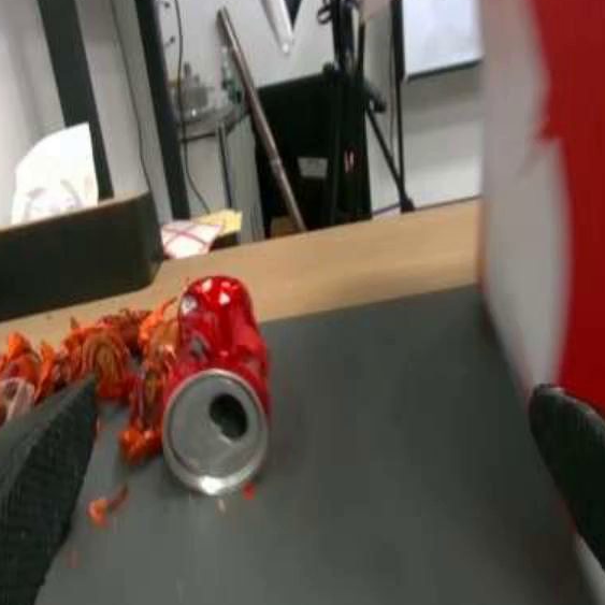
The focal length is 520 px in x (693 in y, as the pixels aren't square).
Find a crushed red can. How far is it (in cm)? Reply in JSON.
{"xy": [219, 386], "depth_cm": 25.7}
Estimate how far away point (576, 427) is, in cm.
10.3
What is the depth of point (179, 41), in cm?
241.7
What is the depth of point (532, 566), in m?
0.199
